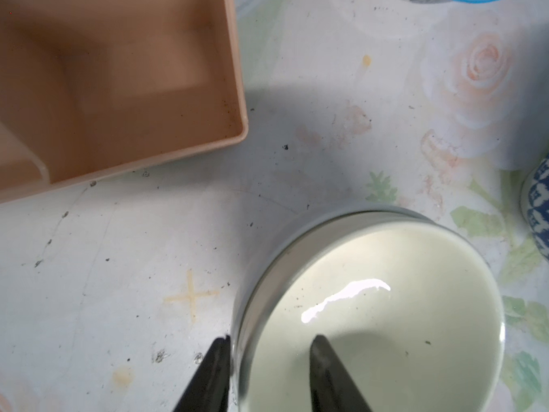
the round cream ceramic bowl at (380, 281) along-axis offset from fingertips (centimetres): 4
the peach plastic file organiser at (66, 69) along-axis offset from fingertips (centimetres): 9
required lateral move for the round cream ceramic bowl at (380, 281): right
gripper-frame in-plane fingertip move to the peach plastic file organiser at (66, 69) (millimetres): left by 105, then up by 73
